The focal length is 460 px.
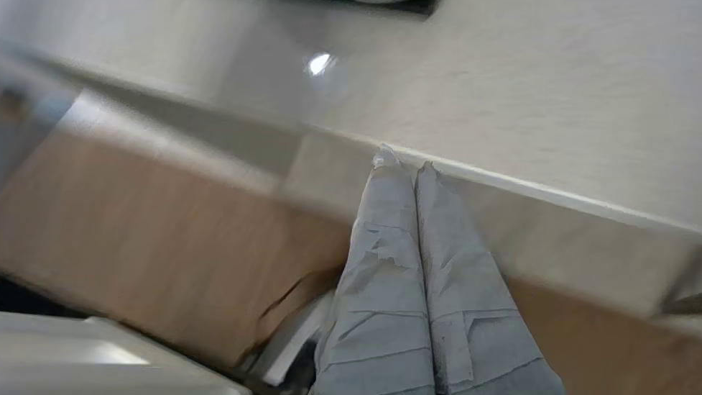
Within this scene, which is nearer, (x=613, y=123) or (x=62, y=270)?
(x=613, y=123)

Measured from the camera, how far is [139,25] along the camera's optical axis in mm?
524

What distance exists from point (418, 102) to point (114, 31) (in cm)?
37.5

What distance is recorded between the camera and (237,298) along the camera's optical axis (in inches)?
55.76

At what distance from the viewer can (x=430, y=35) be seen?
1.252 ft

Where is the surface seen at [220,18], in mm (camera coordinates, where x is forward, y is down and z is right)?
(478, -178, -130)

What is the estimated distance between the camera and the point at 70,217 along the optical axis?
1658 mm

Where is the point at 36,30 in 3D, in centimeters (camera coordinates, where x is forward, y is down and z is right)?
(59.8, -20.5, -38.7)

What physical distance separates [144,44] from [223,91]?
132 millimetres

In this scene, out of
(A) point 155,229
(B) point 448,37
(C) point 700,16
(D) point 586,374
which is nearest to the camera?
(C) point 700,16

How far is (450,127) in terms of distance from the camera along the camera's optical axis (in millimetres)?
359

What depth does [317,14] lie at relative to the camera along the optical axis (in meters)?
0.430

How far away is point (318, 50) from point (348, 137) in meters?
0.090

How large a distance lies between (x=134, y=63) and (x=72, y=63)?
0.102 metres

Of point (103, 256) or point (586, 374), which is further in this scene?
point (103, 256)

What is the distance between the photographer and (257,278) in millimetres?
1406

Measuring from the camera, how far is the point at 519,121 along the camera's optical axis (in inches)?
13.33

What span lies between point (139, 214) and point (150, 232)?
0.300 feet

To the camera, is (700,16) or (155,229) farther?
(155,229)

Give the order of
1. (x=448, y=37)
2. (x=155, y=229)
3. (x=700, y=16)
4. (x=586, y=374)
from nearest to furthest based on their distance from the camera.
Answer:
(x=700, y=16)
(x=448, y=37)
(x=586, y=374)
(x=155, y=229)

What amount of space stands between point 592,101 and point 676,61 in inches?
2.26

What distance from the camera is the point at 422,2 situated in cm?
37.8

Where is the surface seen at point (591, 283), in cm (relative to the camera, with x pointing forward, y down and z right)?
(101.0, 19.4, 54.1)
